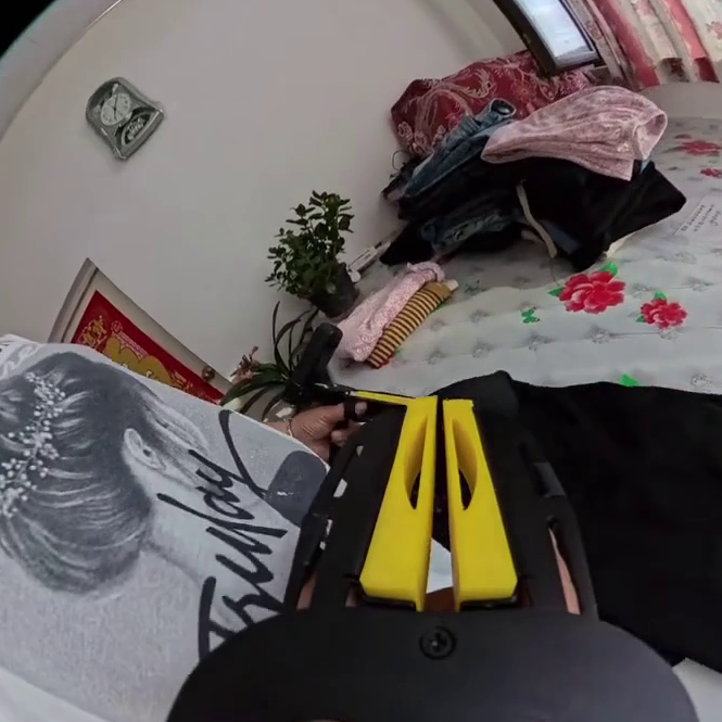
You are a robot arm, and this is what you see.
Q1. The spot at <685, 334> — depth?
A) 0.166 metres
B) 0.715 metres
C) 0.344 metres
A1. C

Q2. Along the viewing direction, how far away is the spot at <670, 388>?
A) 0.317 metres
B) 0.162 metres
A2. A

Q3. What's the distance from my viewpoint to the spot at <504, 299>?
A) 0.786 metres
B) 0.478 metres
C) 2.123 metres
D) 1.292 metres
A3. A

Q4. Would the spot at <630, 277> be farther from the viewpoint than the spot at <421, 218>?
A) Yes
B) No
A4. B

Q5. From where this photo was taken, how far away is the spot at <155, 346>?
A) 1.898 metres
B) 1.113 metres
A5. A

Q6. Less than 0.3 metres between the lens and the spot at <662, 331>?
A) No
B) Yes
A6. A

